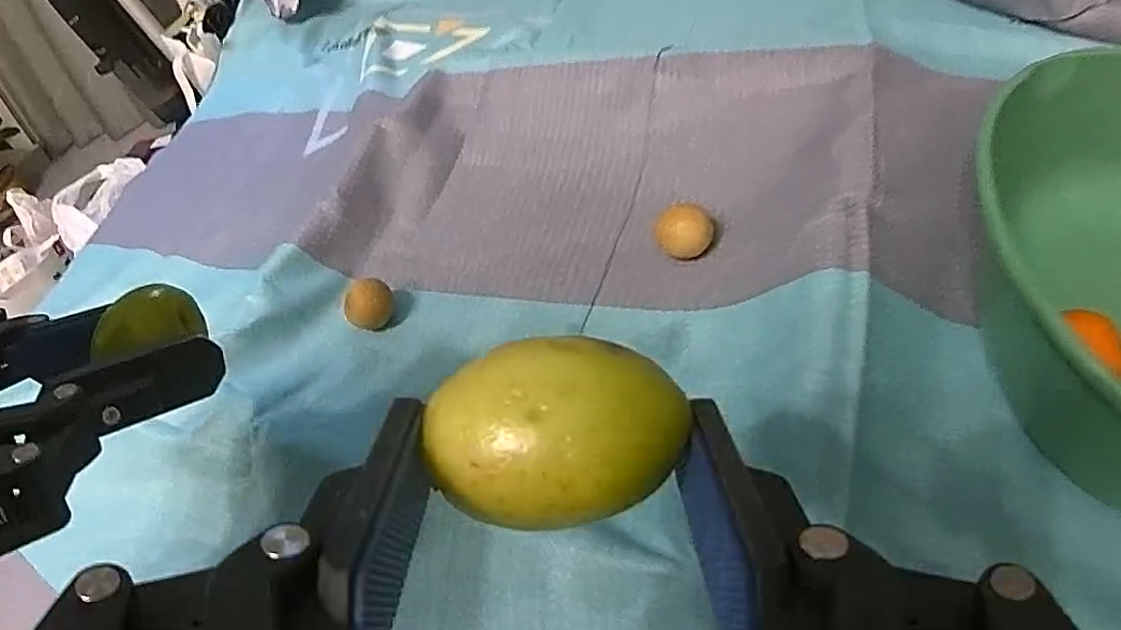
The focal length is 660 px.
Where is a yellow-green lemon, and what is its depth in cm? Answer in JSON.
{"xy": [555, 428], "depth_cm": 9.8}
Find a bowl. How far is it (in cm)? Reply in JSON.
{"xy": [1084, 153], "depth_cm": 23.4}
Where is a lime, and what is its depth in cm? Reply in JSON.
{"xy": [147, 315], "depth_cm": 15.7}
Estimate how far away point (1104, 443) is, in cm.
14.1
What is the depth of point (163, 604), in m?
0.063
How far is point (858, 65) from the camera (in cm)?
31.6
